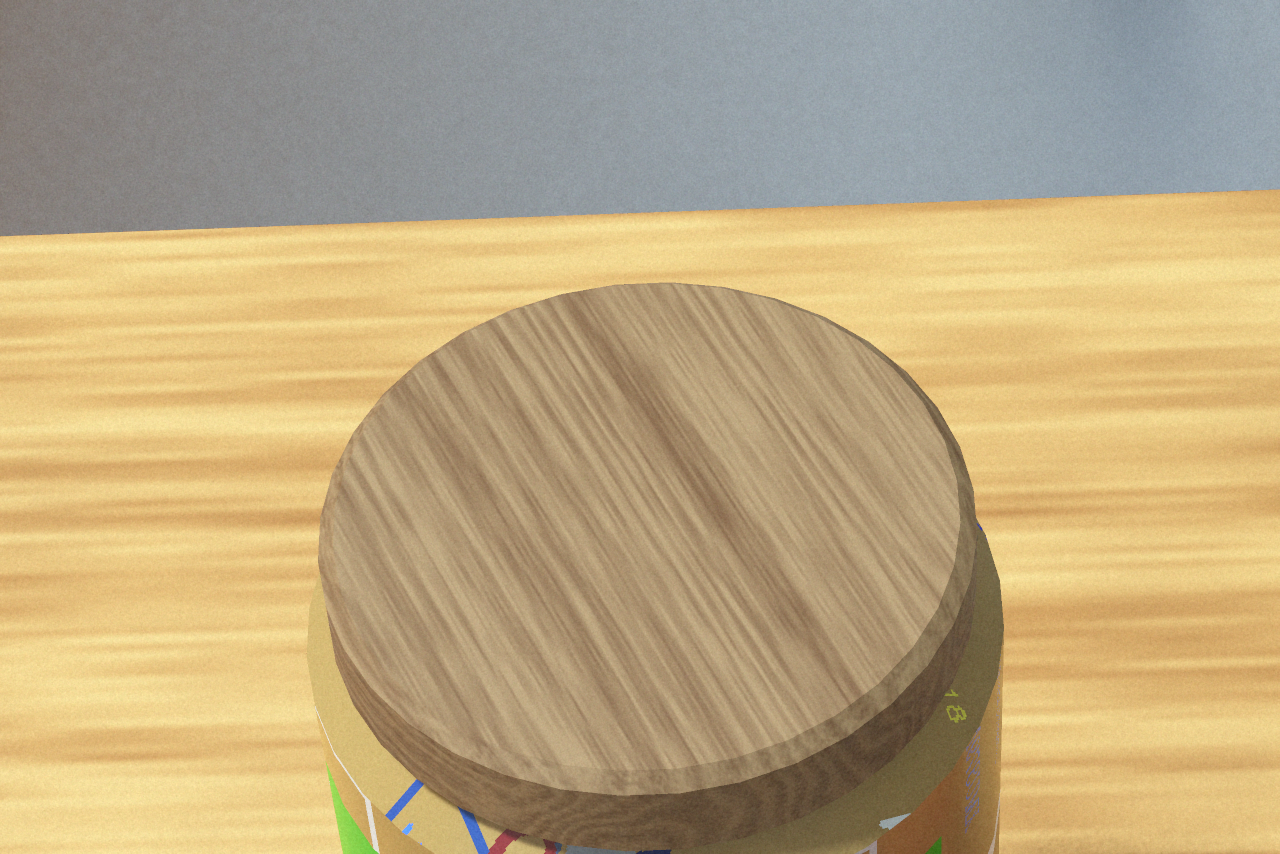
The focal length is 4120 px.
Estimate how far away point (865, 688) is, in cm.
47.0
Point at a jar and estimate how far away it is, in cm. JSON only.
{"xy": [657, 594], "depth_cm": 48.1}
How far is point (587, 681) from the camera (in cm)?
47.3
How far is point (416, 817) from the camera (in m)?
0.484
